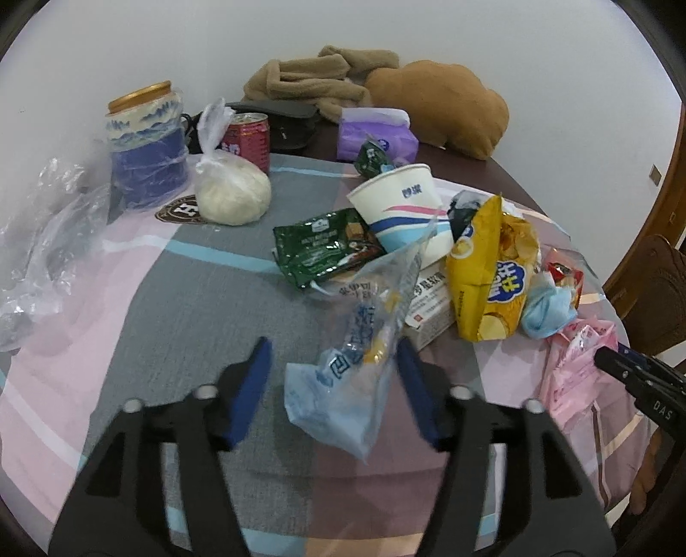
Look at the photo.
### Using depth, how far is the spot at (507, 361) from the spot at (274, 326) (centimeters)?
About 19.2 cm

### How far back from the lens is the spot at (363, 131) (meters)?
About 0.381 m

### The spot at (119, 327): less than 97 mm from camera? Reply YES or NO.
NO

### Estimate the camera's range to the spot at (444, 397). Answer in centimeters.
About 7.2 cm

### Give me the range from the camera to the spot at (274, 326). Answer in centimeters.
About 18.2 cm

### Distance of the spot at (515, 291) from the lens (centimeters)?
About 15.3 cm

